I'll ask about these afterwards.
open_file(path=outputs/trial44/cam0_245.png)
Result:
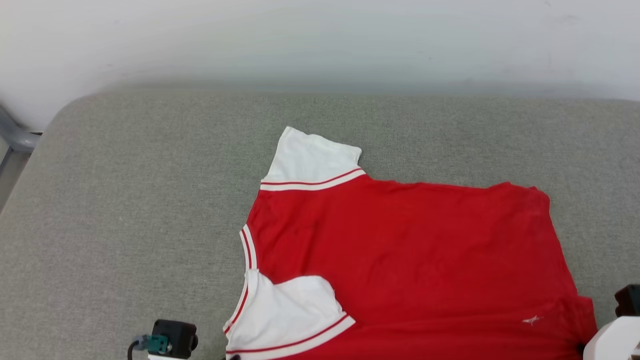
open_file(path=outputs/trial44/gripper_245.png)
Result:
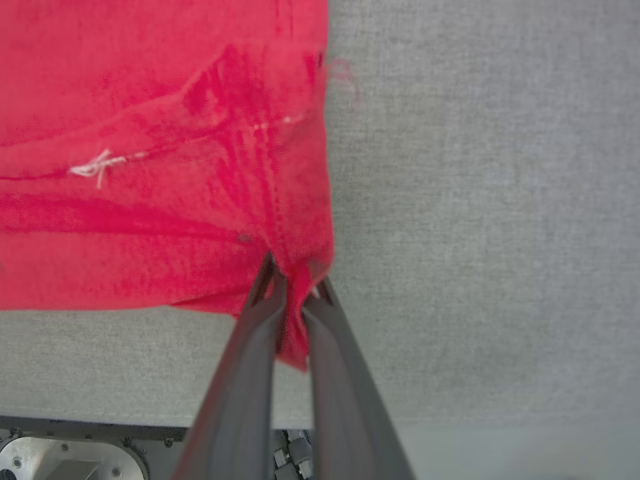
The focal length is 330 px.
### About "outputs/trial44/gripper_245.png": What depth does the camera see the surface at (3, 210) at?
11.3 cm.

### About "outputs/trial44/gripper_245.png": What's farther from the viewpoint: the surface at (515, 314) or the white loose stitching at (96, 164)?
The surface at (515, 314).

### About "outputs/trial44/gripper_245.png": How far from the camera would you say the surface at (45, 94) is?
11.1 cm.

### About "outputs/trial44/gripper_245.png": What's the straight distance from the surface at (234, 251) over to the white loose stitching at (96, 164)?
6.1 cm.

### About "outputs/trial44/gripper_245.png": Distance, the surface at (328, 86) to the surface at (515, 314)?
12.0 cm.

